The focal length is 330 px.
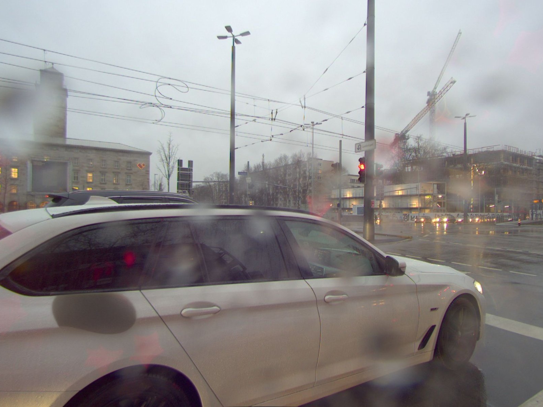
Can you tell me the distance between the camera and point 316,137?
596 inches

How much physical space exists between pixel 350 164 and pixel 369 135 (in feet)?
4.80

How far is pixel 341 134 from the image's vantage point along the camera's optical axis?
15.0m

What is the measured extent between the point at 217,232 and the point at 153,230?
408 millimetres

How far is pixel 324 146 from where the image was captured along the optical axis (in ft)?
49.9

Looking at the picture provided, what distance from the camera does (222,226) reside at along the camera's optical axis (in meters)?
2.23

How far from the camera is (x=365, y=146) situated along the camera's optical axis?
580 inches

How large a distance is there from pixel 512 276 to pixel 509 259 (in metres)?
2.73

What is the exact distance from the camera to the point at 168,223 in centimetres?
202

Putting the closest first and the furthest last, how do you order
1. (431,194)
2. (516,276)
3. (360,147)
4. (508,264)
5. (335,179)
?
(516,276)
(508,264)
(360,147)
(335,179)
(431,194)

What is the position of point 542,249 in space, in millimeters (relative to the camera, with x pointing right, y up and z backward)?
(9458, -1541, -11769)

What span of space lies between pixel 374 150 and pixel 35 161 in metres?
48.4

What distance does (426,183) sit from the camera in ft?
252

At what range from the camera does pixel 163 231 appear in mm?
1997

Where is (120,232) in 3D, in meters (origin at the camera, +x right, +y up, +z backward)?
(-0.87, -0.16, -1.91)

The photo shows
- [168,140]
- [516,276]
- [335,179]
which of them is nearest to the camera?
[516,276]

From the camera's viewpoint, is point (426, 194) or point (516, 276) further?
point (426, 194)

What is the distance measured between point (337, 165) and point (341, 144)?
1.26 m

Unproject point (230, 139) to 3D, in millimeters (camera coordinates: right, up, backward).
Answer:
(-2820, 4265, -23087)

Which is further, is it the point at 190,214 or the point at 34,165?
the point at 34,165

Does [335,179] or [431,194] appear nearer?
[335,179]

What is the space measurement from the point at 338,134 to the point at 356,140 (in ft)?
2.69

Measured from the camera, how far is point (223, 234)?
230 centimetres
